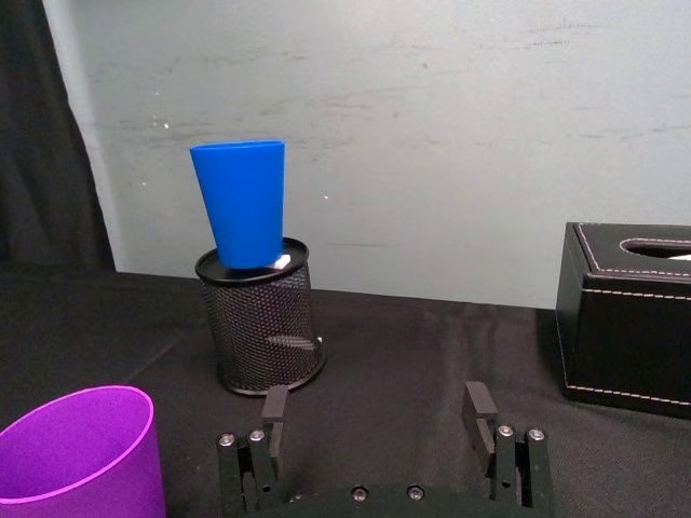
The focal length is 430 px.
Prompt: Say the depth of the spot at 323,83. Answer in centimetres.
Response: 71.1 centimetres.

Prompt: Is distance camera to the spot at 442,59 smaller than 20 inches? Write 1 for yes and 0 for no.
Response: 0

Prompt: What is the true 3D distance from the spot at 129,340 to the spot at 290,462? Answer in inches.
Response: 9.4 inches.

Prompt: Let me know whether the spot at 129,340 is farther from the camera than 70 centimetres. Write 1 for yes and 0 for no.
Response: 0

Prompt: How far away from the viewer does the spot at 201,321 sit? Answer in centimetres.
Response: 44.1 centimetres.

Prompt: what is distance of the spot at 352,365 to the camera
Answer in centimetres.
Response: 35.0 centimetres.

